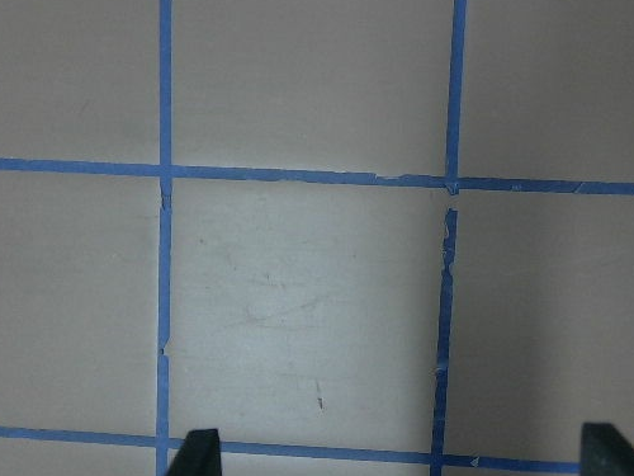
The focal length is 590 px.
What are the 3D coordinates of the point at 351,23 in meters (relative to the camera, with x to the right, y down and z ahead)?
(0.028, -0.174, 0.471)

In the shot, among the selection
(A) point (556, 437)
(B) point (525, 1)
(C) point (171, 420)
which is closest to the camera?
(B) point (525, 1)

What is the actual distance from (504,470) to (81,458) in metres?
0.37

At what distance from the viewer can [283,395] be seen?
20.29 inches

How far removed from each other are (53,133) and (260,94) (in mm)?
180

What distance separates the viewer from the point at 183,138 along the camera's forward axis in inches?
19.59

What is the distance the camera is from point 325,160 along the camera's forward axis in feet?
1.60

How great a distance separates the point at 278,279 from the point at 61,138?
219 millimetres

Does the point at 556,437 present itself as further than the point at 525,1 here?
Yes

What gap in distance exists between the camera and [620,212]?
46.6cm

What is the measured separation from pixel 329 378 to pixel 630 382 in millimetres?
256

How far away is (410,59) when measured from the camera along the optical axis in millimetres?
469

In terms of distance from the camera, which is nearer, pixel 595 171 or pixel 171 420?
pixel 595 171

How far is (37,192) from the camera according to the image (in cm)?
51.7

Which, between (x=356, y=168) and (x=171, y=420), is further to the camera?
(x=171, y=420)

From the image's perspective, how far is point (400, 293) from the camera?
494 mm

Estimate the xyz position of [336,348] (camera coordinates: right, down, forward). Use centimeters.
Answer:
(1.7, 9.5, 50.5)

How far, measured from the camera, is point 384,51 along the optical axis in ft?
1.54

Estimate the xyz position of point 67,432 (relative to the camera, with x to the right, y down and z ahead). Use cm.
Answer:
(-22.2, 17.3, 54.2)

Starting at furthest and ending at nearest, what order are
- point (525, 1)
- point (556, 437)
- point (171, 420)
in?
point (171, 420)
point (556, 437)
point (525, 1)

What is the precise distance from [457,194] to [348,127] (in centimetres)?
10.6

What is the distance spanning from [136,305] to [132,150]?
133 mm

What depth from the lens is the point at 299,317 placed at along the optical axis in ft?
1.66
